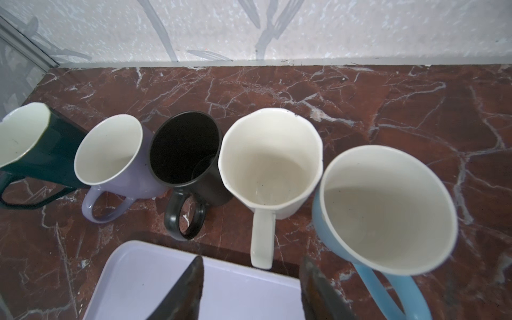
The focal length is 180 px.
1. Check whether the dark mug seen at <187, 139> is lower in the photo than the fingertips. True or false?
False
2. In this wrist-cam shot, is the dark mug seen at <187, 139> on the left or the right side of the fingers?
Left
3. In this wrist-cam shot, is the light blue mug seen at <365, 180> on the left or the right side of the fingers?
Right
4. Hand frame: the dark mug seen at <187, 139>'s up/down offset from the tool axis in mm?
Up: 10 mm
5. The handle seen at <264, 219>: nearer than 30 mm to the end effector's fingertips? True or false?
False
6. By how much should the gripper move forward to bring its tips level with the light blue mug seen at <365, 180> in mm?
About 78 mm
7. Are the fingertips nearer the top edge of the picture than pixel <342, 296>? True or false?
True
